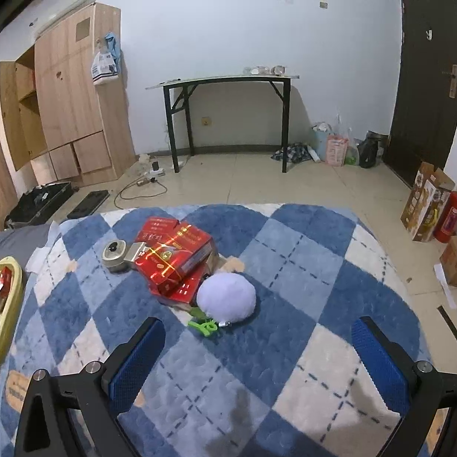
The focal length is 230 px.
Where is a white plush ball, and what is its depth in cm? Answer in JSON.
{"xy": [226, 295], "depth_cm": 24.5}
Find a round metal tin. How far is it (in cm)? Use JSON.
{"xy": [117, 255], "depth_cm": 29.5}
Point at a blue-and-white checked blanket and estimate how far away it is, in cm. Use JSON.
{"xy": [292, 259], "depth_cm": 31.8}
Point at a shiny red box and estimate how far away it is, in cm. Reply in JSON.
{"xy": [174, 255], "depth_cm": 26.7}
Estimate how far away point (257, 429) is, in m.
0.173
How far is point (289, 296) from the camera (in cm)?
27.9
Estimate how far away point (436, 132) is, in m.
1.122
